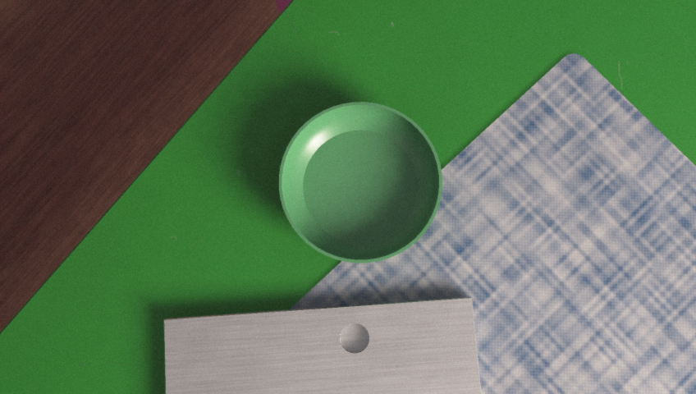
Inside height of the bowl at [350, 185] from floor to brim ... 0.7 inches
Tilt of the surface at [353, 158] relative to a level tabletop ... 0°
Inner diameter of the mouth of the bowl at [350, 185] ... 3.7 inches
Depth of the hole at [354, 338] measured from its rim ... 0.2 inches
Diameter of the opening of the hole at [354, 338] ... 0.7 inches
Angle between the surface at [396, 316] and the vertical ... 90°
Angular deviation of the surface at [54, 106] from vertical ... 0°
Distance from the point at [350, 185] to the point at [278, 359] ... 4.5 inches
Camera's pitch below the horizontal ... 82°
